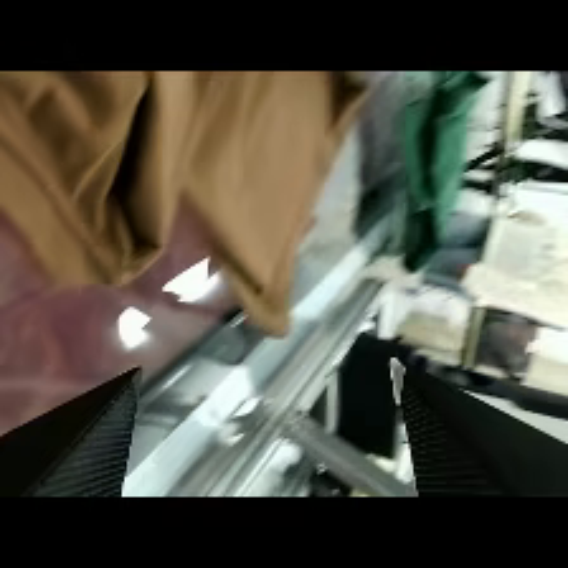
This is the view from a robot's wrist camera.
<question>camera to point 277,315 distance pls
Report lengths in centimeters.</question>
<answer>About 49.0 cm.</answer>
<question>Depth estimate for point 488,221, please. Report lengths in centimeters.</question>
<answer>Around 221.0 cm.</answer>
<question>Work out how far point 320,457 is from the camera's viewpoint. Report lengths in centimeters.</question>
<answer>51.1 cm, roughly.</answer>
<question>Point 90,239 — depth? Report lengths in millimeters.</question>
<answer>About 273 mm.</answer>
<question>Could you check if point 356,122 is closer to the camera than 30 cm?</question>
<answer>No.</answer>
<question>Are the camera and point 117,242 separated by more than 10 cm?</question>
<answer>Yes.</answer>
